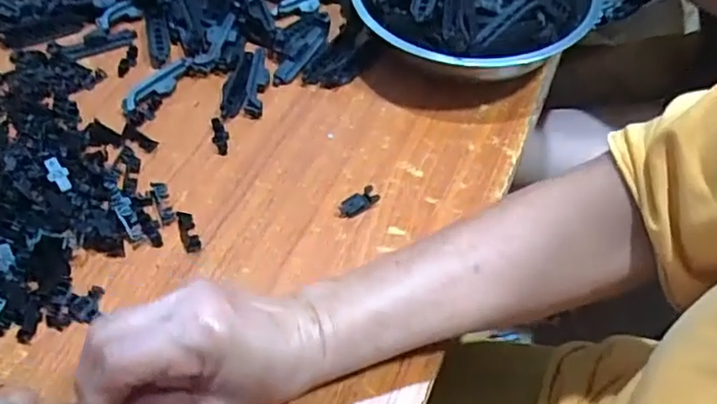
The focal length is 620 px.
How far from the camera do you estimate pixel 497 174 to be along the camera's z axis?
469mm

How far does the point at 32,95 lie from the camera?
20.83 inches

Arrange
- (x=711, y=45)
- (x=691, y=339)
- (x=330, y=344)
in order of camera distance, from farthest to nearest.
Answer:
(x=711, y=45), (x=330, y=344), (x=691, y=339)

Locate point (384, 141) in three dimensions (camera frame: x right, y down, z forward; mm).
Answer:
(21, -49, 492)

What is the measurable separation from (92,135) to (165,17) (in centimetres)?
14.4

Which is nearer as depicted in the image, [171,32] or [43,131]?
[43,131]

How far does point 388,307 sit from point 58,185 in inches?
10.80

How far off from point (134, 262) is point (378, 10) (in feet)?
0.897

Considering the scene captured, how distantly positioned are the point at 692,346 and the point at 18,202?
431 millimetres

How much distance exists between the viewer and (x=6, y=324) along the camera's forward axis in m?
0.400

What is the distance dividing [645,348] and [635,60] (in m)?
0.347

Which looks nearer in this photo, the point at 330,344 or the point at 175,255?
the point at 330,344

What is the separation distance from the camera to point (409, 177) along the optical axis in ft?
1.536

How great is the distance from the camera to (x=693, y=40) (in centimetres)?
64.4

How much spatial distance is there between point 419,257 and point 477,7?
0.243m

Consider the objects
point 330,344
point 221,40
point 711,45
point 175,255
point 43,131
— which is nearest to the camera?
point 330,344

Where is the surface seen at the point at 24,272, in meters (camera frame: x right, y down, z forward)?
(-0.224, 0.047, 0.412)

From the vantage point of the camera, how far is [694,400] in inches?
9.52

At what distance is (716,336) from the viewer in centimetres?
24.5

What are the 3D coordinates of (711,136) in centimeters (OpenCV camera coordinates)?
(16.2, -3.0, 28.1)

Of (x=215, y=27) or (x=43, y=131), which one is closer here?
(x=43, y=131)

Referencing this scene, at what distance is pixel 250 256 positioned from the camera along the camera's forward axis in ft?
1.414

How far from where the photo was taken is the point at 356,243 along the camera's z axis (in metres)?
0.436
